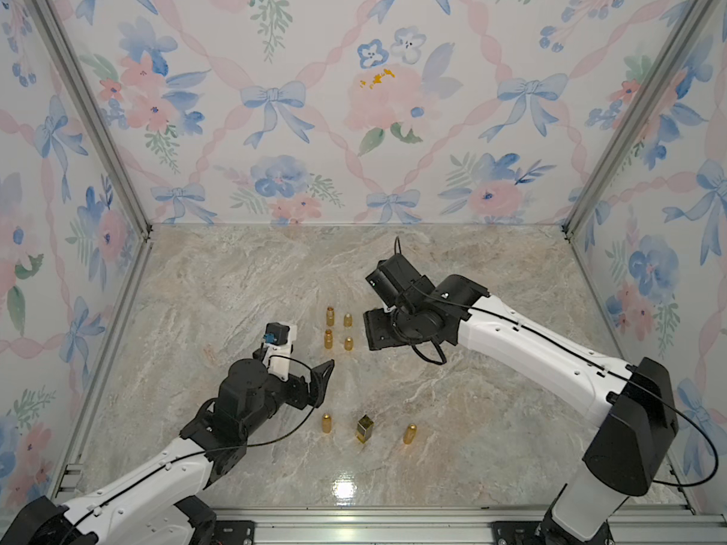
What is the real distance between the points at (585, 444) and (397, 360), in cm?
39.2
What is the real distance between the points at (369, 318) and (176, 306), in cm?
54.2
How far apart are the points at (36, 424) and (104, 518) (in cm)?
47.8
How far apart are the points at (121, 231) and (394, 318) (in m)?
0.820
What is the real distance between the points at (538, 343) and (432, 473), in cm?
44.5
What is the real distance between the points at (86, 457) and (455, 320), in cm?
75.1
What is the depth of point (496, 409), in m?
0.915
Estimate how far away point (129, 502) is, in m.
0.489
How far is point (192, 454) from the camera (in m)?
0.580
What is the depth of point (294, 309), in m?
1.067
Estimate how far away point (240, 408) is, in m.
0.629
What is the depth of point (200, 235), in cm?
121.7
